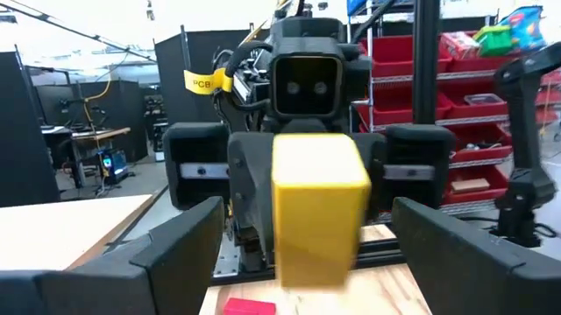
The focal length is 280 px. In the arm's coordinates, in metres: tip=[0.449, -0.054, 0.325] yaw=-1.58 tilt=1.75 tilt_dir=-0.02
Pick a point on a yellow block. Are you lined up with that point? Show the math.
Yellow block: pixel (320, 179)
Spot straight below the gripper: (310, 232)
Error right in the picture ≈ 0.003 m
Error up in the picture ≈ -0.008 m, ignoring height (the point only appears above the landing spot because of the viewpoint)
Picture right, in the arm's axes = (cos(yaw), sin(yaw)) = (cos(-1.58), sin(-1.58)) = (-0.009, -1.000)
Picture up, in the arm's axes = (-sin(yaw), cos(yaw)) = (1.000, -0.009)
Move = error right * picture right + error up * picture up = 0.003 * (-0.009, -1.000) + (-0.008) * (1.000, -0.009) = (-0.008, -0.003) m
Target = tip + move = (0.449, -0.054) + (-0.008, -0.003) = (0.441, -0.057) m
Length of the move = sqrt((-0.008)^2 + (-0.003)^2) = 0.009 m
Lined up (within 0.02 m)? 0.009 < 0.02, so yes
